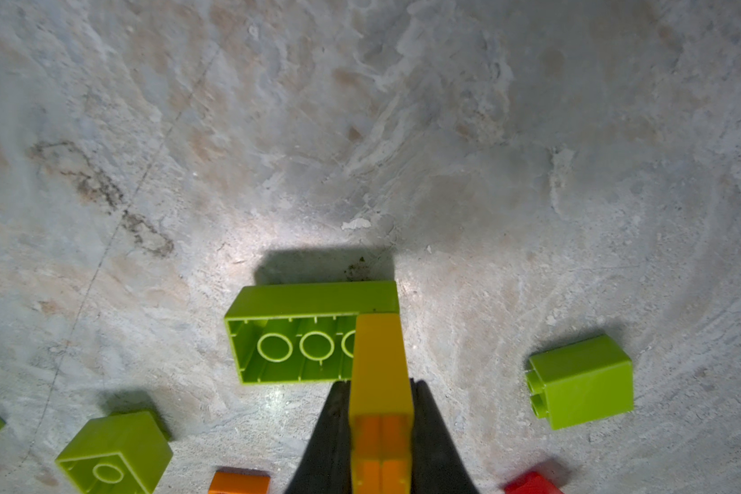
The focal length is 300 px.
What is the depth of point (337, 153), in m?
0.111
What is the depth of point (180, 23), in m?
0.094
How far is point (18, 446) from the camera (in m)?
0.161
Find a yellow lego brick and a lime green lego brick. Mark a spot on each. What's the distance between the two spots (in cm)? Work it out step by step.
Yellow lego brick: at (380, 395), depth ≈ 7.4 cm
Lime green lego brick: at (578, 376), depth ≈ 13.7 cm
Offset across the image ≈ 9.4 cm
Depth offset = 13.7 − 7.4 = 6.3 cm
Total distance = √(offset across the image² + depth offset²) = √(9.4² + 6.3²) = 11.3 cm
